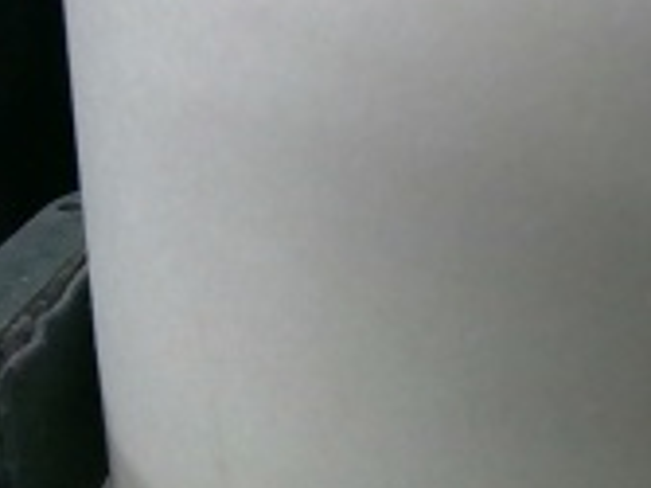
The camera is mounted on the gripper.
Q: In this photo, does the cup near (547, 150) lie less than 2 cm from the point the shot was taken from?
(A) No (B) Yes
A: (A)
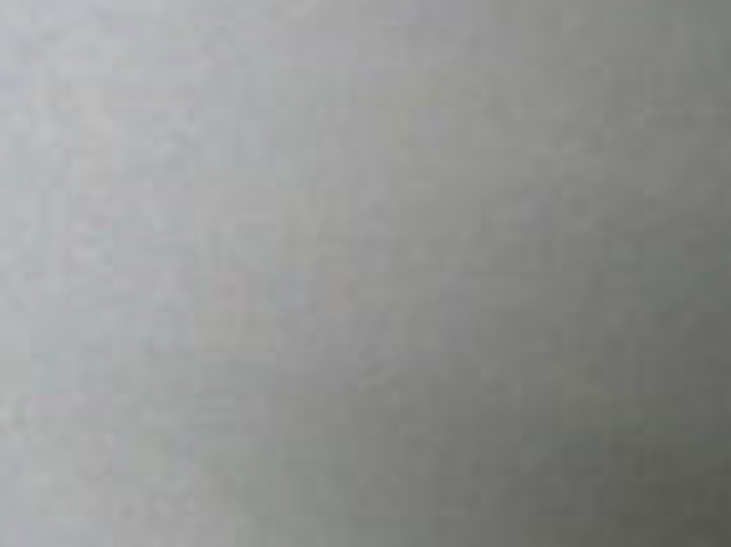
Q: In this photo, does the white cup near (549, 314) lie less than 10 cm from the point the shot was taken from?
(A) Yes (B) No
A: (A)
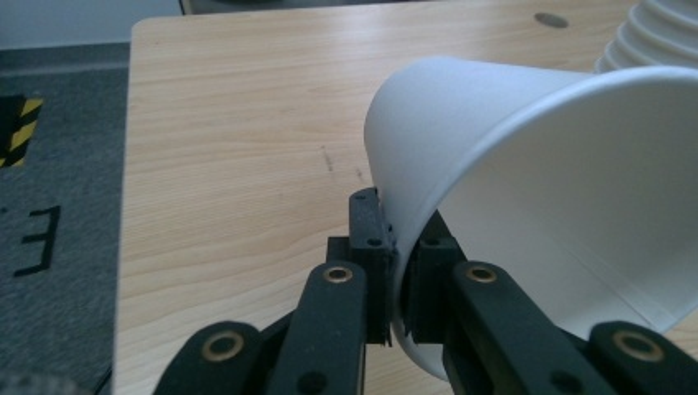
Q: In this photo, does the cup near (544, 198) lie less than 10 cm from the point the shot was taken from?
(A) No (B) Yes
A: (A)
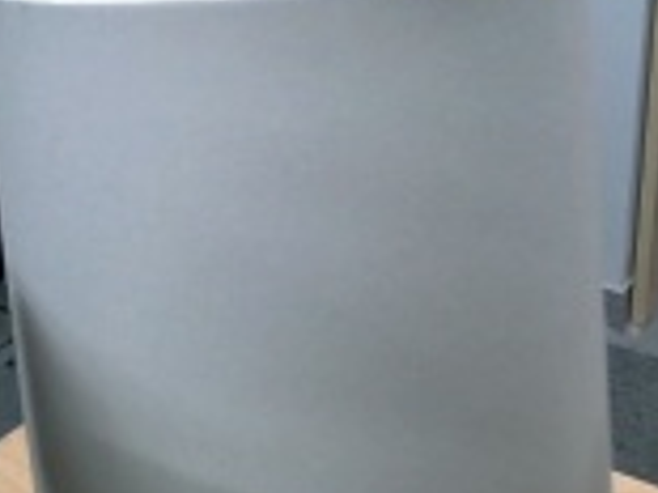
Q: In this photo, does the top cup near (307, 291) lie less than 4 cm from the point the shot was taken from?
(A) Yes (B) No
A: (B)
